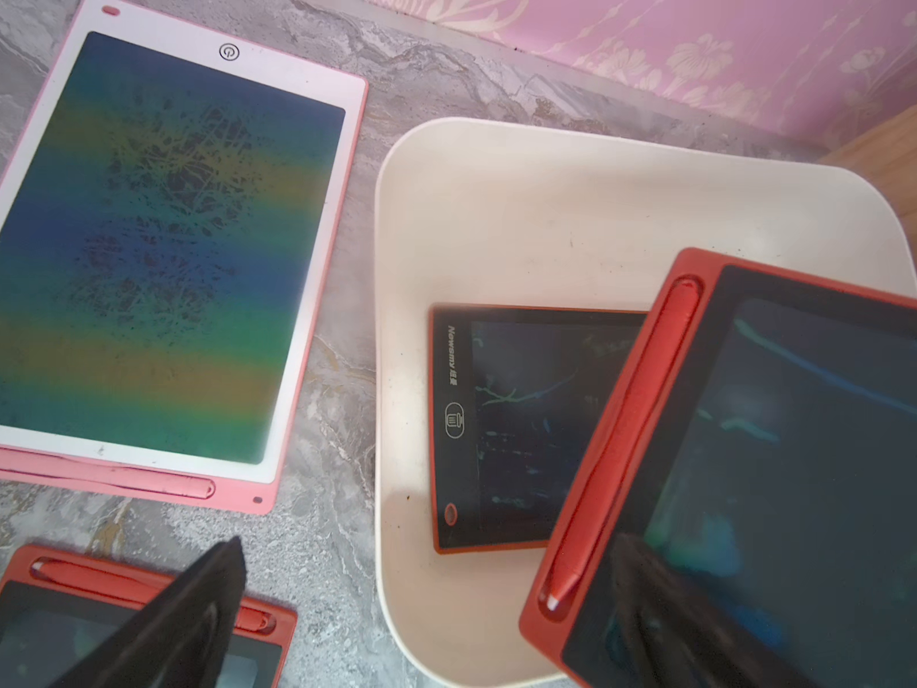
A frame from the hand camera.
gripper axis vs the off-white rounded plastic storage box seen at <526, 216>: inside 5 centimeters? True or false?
false

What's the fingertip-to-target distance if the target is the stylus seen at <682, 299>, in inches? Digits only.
4.7

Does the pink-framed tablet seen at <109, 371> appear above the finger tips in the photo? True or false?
true

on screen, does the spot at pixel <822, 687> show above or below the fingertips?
below

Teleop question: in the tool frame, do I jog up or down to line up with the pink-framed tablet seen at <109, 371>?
down

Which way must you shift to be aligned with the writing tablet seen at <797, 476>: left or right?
right

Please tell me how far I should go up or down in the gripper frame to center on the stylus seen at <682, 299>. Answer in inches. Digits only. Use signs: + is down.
-1.5

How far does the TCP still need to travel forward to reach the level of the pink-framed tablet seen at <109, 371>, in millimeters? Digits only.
123

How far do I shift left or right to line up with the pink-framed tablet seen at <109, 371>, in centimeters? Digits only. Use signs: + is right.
-17.9

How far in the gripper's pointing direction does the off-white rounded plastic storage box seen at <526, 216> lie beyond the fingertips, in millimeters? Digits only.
227

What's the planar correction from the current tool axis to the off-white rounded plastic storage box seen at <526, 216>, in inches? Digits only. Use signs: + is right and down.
(2.8, -1.4)

